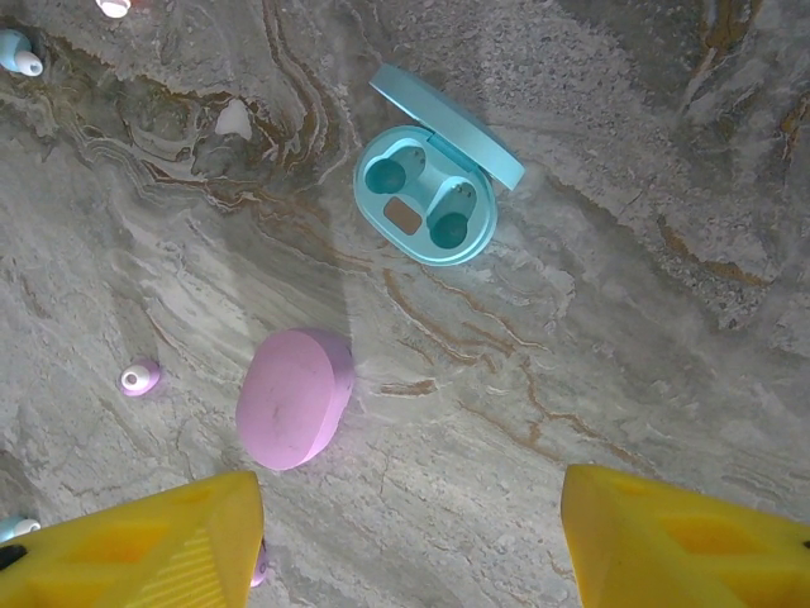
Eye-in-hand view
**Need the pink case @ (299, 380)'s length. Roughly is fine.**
60 mm.

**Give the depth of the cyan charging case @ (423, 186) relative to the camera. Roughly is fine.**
182 mm.

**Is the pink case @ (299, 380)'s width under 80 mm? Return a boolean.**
True

